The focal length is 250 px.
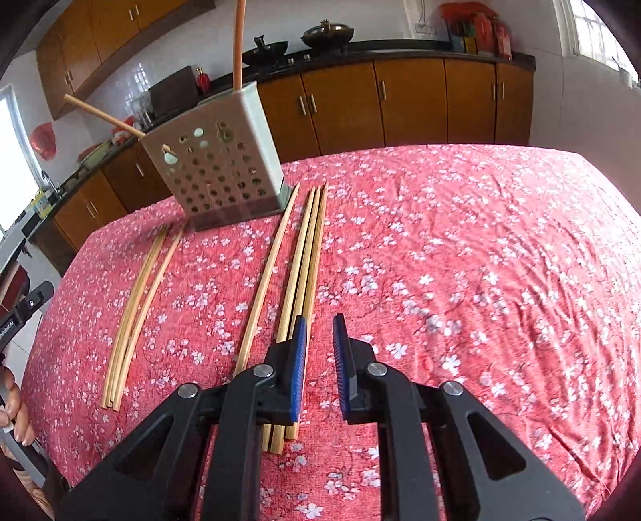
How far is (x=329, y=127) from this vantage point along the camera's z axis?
124.6cm

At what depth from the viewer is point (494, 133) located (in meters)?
1.190

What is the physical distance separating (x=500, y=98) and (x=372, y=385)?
5.934 feet

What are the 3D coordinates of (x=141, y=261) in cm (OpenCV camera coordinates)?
(-25.6, 0.2, 28.8)

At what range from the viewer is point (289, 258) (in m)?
0.226

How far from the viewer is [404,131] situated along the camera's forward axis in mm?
1257

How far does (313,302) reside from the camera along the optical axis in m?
0.185

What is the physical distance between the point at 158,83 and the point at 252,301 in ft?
7.007

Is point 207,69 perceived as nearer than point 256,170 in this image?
No

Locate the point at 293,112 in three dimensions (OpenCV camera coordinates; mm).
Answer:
(-143, -805, 1171)

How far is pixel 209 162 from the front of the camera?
0.226 m

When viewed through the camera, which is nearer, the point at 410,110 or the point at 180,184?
the point at 180,184

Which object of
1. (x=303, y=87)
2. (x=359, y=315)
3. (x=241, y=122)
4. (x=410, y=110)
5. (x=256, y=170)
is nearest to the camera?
(x=359, y=315)

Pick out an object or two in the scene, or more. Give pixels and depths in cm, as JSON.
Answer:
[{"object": "table", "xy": [481, 261], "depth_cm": 17.6}, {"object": "pale perforated utensil holder", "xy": [216, 168], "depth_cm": 23.4}]

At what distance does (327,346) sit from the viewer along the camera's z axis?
16.1 cm

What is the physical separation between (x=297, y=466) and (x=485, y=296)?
0.568ft

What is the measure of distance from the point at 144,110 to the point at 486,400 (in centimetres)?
234.7

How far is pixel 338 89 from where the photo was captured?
3.555 feet
